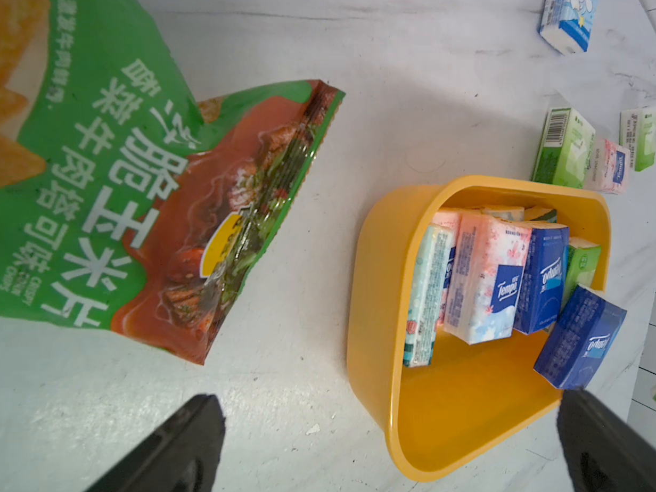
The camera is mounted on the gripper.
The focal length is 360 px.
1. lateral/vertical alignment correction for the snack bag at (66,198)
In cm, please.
9.0 to the left, then 4.3 up
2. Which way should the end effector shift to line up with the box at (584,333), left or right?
right
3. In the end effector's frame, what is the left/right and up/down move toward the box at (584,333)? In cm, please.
15.2 to the right, then 11.4 down
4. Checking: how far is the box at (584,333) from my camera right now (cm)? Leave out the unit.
26.9
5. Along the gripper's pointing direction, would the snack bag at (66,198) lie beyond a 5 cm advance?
No
